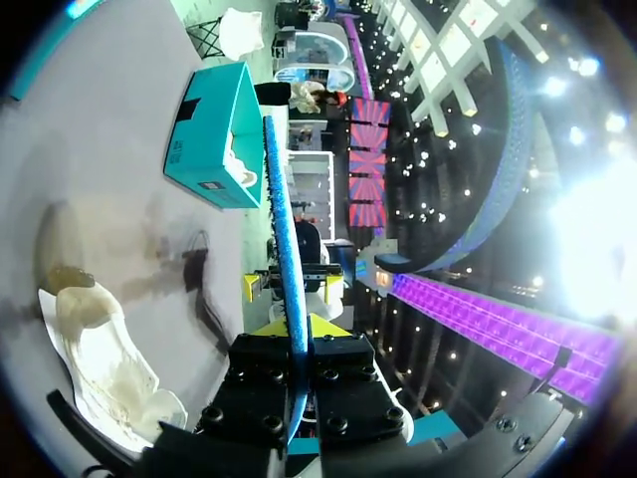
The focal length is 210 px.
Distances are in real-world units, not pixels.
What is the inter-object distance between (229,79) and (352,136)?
274.33 inches

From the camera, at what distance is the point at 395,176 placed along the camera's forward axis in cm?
664.5

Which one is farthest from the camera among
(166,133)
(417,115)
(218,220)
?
(417,115)

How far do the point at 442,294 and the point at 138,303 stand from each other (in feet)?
17.31

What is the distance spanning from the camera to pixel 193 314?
45.4 cm

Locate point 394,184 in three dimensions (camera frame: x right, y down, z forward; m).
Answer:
(2.845, -1.845, 6.689)

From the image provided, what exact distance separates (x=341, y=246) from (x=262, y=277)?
6723 mm

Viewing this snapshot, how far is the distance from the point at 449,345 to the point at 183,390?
231.86 inches

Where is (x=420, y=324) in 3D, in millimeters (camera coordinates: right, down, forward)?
(3250, 2558, 5328)

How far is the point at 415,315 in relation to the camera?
5.63 m

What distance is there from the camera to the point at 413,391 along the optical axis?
490.3 cm

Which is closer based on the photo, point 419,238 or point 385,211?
point 419,238

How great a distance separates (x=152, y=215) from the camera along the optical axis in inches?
12.24

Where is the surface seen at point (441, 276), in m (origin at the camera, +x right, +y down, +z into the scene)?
(3.611, 1.054, 5.011)

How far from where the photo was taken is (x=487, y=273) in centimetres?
353.6

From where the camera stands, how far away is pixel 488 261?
3.54m

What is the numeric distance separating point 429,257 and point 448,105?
4.21 meters

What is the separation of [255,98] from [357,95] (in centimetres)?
724.6

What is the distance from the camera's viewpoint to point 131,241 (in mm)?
252

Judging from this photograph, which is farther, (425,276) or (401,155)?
(401,155)

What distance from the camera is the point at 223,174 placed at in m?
0.38

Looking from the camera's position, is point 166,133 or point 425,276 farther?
point 425,276

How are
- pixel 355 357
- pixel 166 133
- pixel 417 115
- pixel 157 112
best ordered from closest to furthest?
1. pixel 355 357
2. pixel 157 112
3. pixel 166 133
4. pixel 417 115
